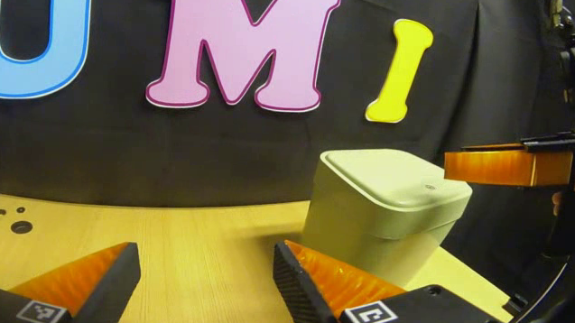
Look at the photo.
If you measured straight from the point at (236, 94) to the wooden desktop located at (186, 255) with a ruler, what would you get? No need to be exact. Answer in a sentence. The real-world distance between the point at (236, 94) and the wooden desktop located at (186, 255) is approximately 367 millimetres.
In the actual world, the point at (71, 114) is how far from the point at (439, 211)? No need to be exact. Answer in a sentence. A straight line from the point at (71, 114) to the point at (439, 211) would be 590 millimetres long.
Please report the distance between the lens and the point at (71, 114). No need to be exact. Answer in a sentence. The point at (71, 114) lies at roughly 389 millimetres from the camera.
What is the depth value of the wooden desktop located at (186, 255)? No need to be exact. Answer in a sentence. From the lens, the wooden desktop located at (186, 255) is about 514 millimetres away.
From the camera's viewpoint, is the point at (420, 51) closer in than the point at (225, 261)? No.
